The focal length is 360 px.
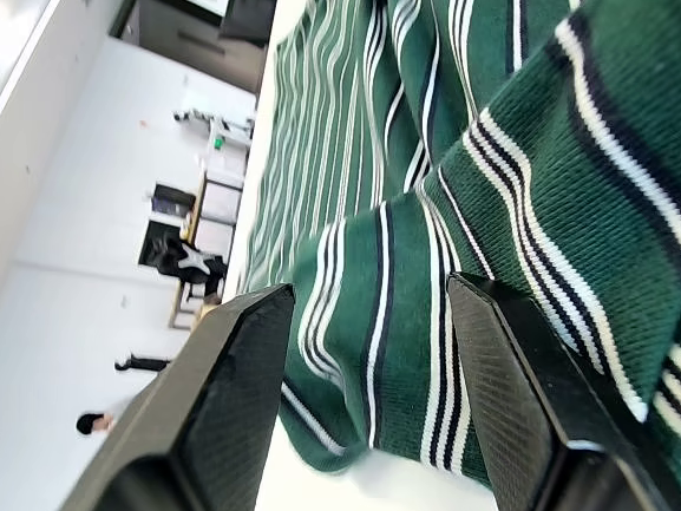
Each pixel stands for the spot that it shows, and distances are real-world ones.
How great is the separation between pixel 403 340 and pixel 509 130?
6.6 centimetres

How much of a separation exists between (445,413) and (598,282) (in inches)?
2.08

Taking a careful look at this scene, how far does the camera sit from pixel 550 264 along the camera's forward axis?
77mm

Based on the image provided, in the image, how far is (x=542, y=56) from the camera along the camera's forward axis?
0.080 meters

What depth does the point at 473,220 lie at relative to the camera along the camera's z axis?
101 millimetres

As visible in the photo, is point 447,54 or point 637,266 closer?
point 637,266

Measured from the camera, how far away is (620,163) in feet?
0.216

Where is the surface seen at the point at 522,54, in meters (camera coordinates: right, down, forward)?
(0.049, -0.054, 0.097)

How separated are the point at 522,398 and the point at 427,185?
77 mm

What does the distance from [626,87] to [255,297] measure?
3.36 inches

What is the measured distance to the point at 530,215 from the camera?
8.3cm

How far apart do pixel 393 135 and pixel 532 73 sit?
85mm

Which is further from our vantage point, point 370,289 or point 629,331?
point 370,289

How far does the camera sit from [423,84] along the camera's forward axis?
0.139m

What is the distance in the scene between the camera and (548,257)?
7.7cm

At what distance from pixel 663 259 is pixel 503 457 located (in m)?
0.046

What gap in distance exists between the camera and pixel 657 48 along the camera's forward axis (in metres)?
0.060

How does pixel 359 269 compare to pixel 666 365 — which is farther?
pixel 359 269

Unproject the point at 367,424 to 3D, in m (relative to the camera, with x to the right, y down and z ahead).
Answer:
(0.009, 0.057, 0.117)

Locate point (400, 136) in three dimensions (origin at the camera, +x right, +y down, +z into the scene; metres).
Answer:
(0.027, -0.052, 0.159)

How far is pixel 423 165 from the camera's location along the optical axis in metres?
0.146
